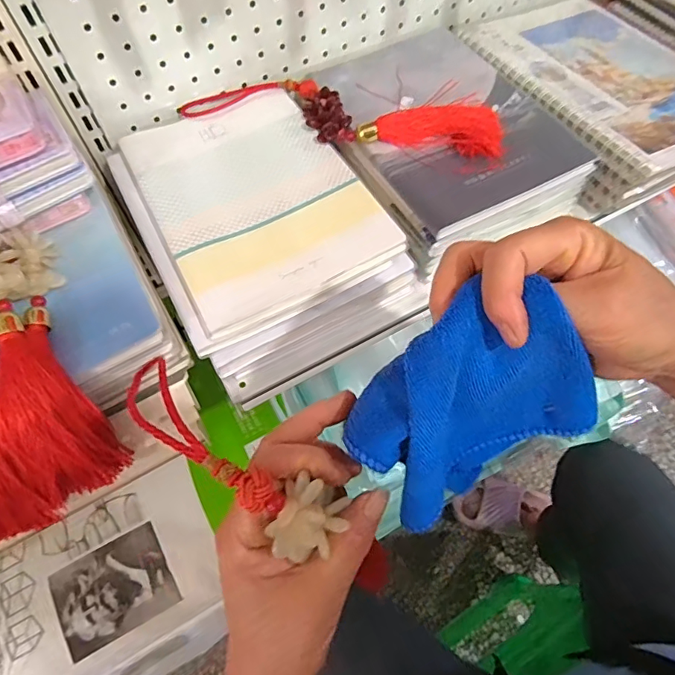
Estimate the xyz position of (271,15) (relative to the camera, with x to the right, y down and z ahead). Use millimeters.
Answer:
(-65, -316, 482)

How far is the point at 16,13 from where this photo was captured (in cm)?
38.5

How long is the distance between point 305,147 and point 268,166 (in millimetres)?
39

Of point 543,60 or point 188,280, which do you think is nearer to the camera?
point 188,280

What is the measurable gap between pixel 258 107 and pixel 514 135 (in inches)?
9.92

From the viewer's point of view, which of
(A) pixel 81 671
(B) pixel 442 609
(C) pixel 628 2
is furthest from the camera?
(B) pixel 442 609

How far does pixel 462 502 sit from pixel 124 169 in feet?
2.989

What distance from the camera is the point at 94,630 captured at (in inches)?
18.73

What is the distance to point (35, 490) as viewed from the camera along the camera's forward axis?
1.103 ft

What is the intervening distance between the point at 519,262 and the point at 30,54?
0.439m

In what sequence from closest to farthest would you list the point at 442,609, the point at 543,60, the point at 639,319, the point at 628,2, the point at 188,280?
the point at 639,319 → the point at 188,280 → the point at 543,60 → the point at 628,2 → the point at 442,609

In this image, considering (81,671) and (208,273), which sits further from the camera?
(81,671)

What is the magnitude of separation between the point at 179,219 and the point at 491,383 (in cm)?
31.4

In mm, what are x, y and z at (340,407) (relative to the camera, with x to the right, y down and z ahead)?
(2, 38, 276)

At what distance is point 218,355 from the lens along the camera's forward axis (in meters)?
0.405

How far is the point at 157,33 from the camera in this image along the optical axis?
0.444 meters

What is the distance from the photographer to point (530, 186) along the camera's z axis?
0.462 m

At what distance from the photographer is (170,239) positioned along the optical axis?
0.422 meters

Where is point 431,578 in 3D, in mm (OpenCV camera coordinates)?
(187, 484, 1017)

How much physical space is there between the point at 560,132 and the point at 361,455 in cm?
39.0

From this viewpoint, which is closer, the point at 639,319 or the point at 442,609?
the point at 639,319

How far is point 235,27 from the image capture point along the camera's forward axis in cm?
47.4

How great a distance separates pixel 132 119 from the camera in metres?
0.489
